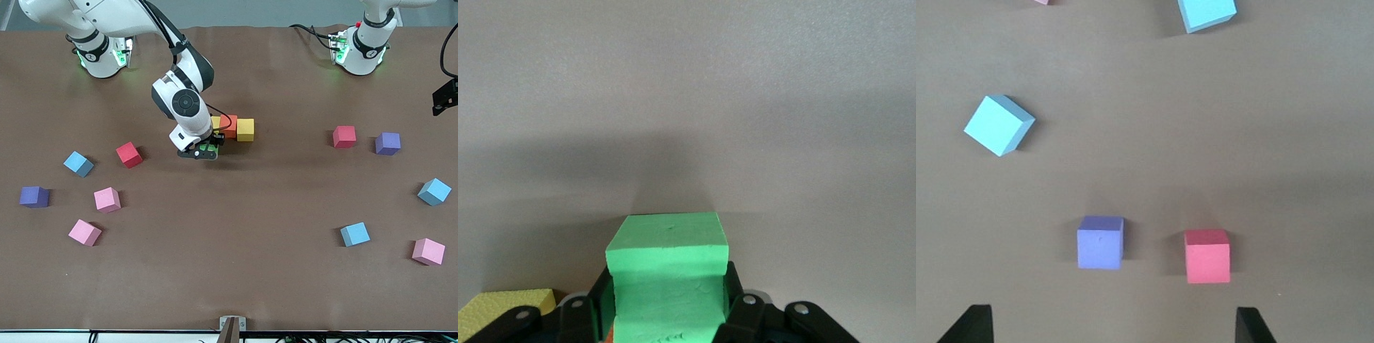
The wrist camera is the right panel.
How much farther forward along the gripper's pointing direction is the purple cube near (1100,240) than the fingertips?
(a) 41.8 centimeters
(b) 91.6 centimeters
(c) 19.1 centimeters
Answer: (a)
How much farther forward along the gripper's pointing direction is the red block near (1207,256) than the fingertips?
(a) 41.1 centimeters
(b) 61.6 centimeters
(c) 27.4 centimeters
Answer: (a)
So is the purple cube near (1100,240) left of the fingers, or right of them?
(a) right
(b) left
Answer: (b)
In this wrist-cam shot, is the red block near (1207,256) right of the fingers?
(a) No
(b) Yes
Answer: (b)
